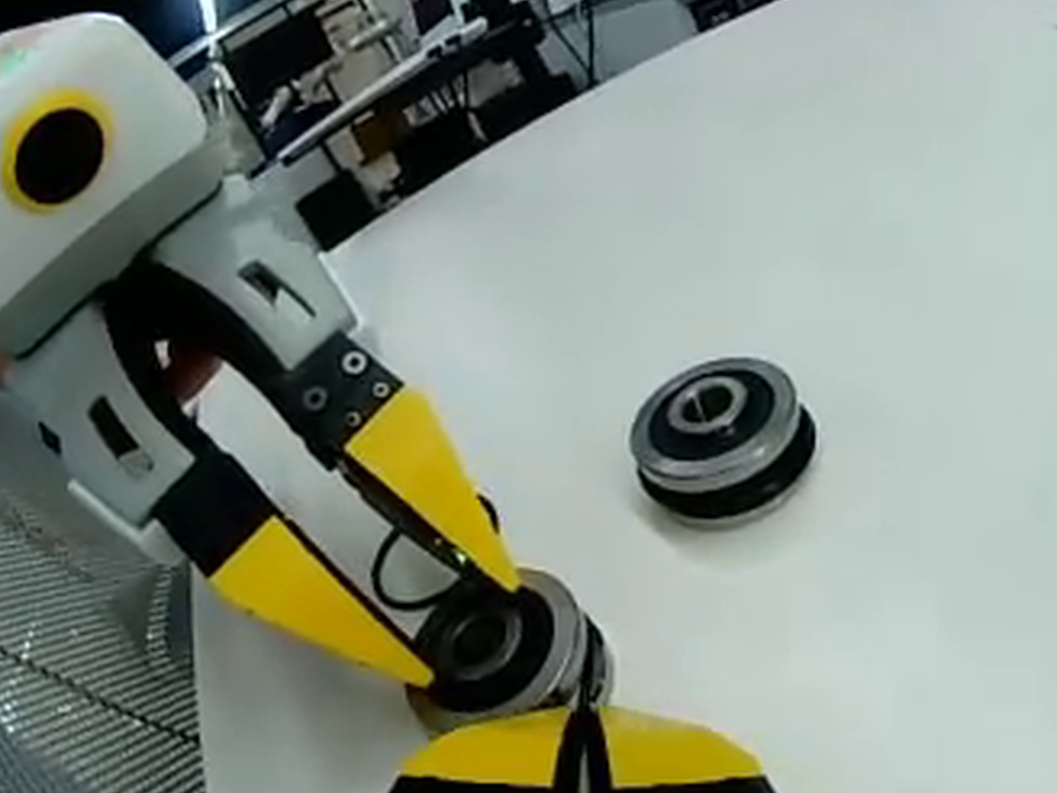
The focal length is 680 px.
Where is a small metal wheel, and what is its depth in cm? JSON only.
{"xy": [720, 436], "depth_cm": 15.0}
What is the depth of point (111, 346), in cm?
14.0
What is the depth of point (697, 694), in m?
0.122
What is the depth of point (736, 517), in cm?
15.4
